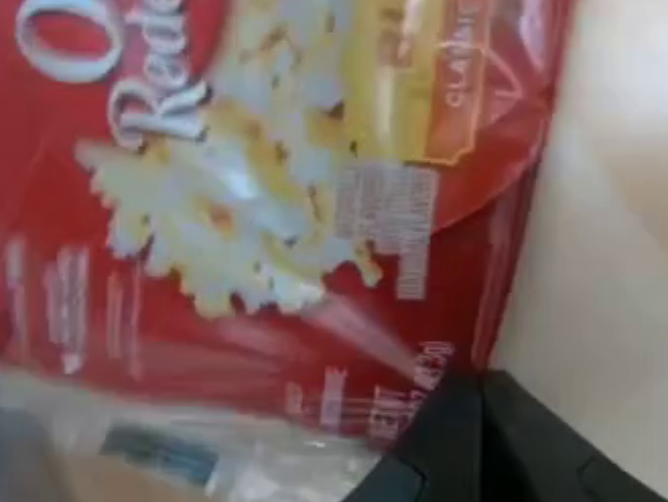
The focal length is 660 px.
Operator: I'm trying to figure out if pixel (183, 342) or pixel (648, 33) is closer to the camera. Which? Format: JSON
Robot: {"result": "pixel (648, 33)"}
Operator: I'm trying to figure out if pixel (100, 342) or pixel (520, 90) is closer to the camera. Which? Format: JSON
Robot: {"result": "pixel (520, 90)"}
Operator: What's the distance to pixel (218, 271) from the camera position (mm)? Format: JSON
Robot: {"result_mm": 115}
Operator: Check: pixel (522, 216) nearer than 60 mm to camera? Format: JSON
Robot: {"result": false}
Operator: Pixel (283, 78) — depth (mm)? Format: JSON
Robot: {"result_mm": 108}
